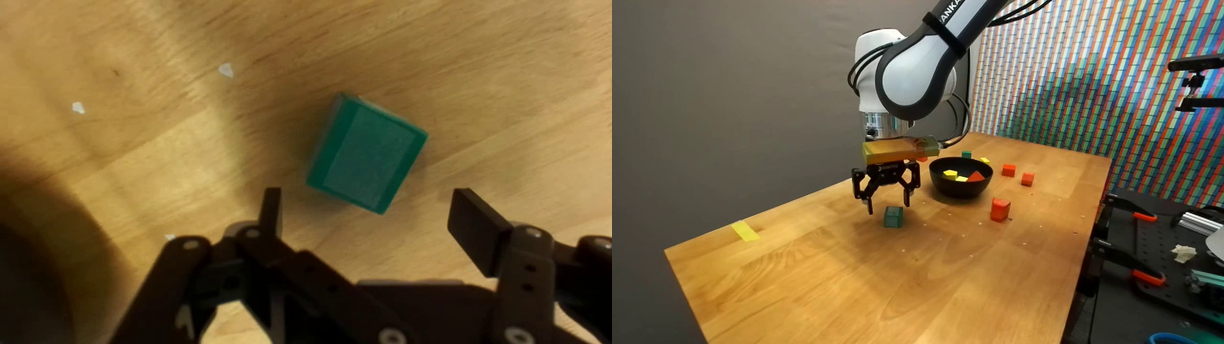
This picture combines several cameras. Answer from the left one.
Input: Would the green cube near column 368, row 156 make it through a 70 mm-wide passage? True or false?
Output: true
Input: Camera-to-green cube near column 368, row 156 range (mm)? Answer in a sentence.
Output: From the viewpoint of this photo, the green cube near column 368, row 156 is 142 mm away.
